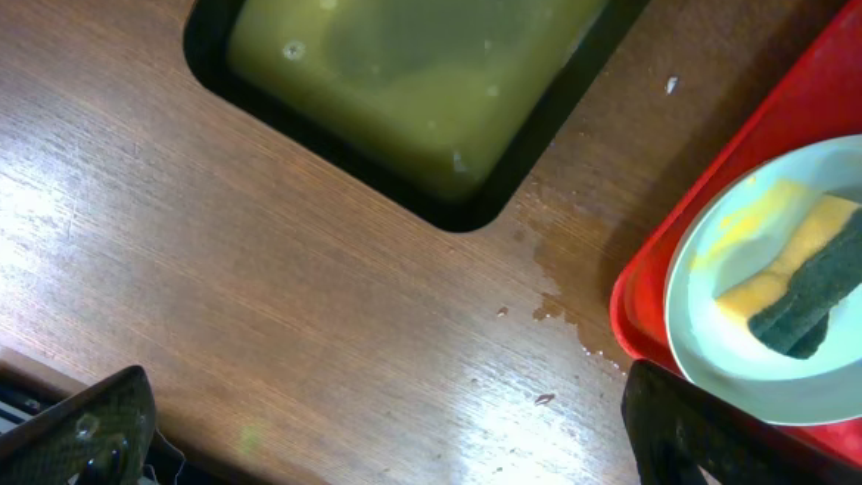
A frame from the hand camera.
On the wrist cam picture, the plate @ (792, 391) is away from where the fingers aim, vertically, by 170 millimetres down.
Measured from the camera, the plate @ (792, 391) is 317 millimetres away.
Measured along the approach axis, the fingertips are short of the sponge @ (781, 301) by 168 millimetres.
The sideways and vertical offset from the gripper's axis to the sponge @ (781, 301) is 238 millimetres to the right and 99 millimetres down.
